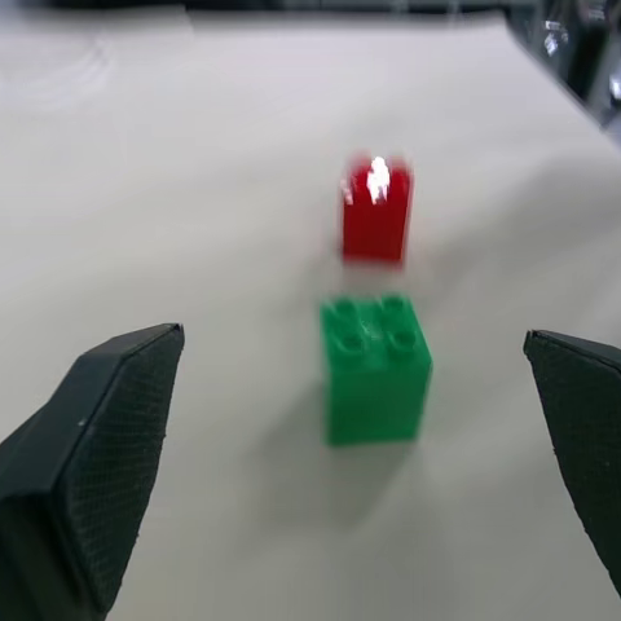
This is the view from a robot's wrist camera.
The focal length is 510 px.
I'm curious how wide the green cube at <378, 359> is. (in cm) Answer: 3.0 centimetres
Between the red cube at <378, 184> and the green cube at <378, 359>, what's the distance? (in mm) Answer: 109 millimetres
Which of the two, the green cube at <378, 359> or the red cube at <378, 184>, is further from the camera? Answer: the red cube
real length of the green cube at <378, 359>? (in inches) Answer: 1.9 inches
